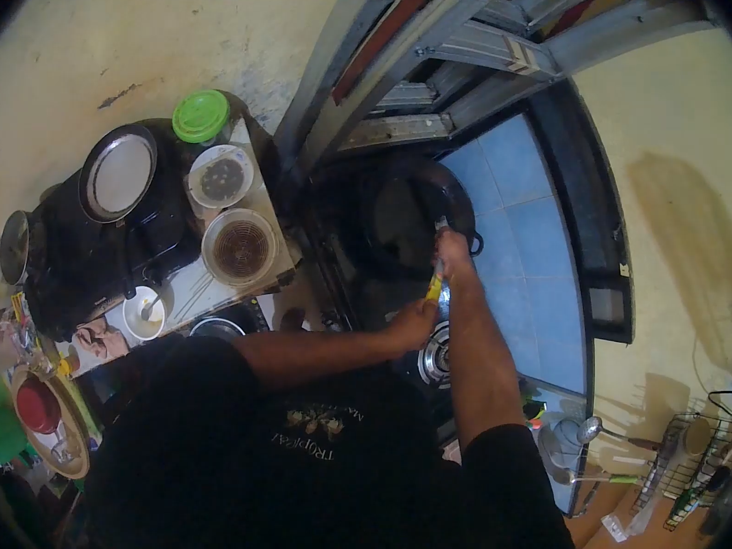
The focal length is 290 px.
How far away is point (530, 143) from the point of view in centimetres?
49.9

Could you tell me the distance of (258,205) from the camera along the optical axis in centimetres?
62.3

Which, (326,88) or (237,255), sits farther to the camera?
(237,255)

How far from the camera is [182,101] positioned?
0.430 m

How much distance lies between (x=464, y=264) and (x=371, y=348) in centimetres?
20.6

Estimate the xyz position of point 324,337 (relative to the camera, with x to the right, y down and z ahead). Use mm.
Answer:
(-55, 83, 366)

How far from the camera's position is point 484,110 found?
1.822 feet

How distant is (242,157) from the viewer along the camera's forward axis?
0.577 m

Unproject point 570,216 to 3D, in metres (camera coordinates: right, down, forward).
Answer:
(0.438, -0.126, 0.487)

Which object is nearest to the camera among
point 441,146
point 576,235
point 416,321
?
point 416,321

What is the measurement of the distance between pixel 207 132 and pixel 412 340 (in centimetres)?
58.2

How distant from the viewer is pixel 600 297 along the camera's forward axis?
0.486m

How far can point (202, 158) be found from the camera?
0.546 m

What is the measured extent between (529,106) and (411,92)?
1.060 feet

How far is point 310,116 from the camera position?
0.552 m

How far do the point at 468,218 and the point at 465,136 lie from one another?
0.736 ft

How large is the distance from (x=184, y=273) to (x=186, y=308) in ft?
0.269

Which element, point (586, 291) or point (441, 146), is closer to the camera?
point (586, 291)

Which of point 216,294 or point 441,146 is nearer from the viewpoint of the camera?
point 216,294

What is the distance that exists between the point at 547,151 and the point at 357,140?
42.9 centimetres

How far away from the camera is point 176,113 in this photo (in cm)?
43.5

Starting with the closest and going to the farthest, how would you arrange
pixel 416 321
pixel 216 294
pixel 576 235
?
pixel 416 321
pixel 576 235
pixel 216 294

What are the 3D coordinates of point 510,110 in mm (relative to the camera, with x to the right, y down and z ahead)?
(319, -361, 492)
